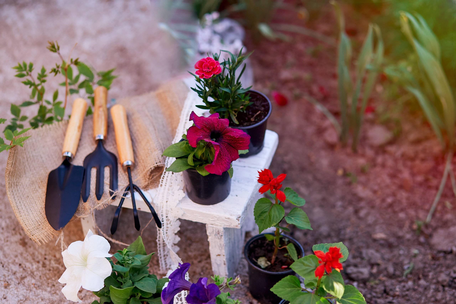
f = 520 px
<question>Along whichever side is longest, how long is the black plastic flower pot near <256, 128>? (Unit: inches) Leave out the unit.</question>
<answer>3.9</answer>
